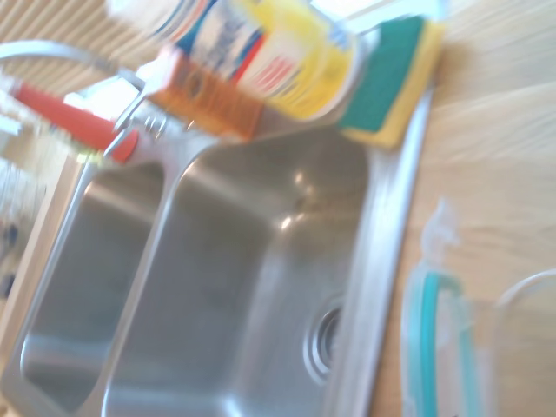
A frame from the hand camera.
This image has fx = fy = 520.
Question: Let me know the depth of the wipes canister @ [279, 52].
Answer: Around 45.3cm

